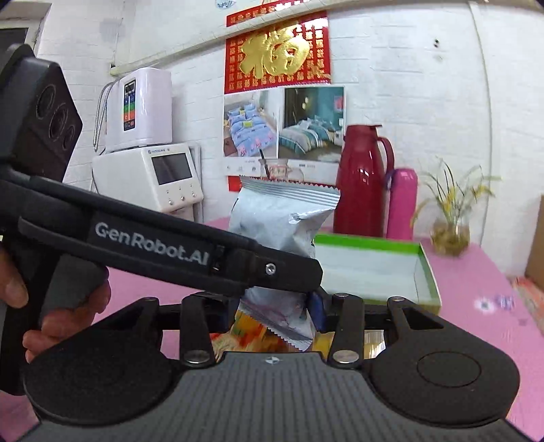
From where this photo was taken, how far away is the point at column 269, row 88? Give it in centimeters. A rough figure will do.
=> About 69 cm
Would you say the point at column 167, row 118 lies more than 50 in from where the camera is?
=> No
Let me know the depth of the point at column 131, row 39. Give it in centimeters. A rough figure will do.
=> About 88 cm
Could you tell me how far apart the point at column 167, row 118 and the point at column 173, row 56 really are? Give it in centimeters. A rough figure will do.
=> About 29 cm
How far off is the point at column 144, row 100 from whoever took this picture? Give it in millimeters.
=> About 672 mm
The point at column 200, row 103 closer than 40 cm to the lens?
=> No
